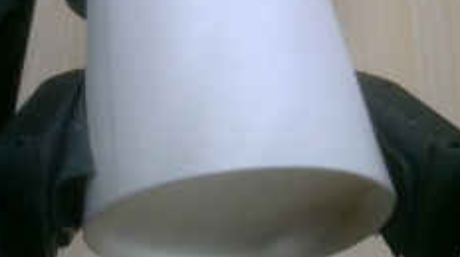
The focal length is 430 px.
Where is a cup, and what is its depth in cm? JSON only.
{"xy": [211, 48], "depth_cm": 7.2}
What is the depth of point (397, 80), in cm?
21.3
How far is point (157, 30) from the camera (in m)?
0.08
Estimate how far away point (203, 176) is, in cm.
6.4
